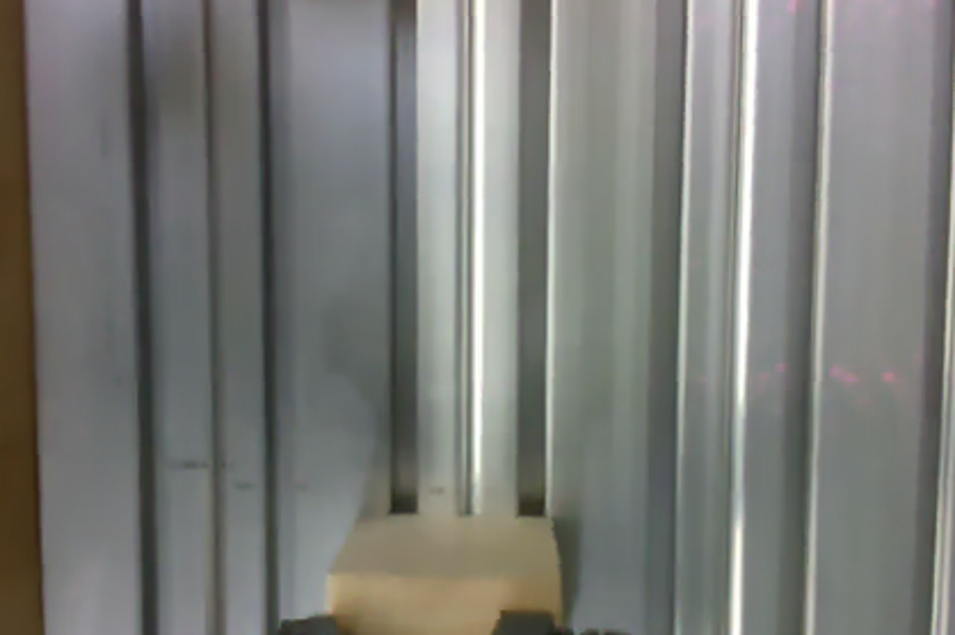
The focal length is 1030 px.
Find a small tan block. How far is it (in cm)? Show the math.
Location: (430, 572)
Edge pixels: (327, 595), (560, 586)
Span in the image = √((560 − 327)² + (595 − 586)²) = 233 px
Real span ≈ 5.8 cm
Distance = focal length × real span ÷ span in the image = 1030 × 5.8 ÷ 233 = 25.6 cm
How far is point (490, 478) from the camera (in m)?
0.321
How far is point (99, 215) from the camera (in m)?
0.318
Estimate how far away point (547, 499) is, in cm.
32.0
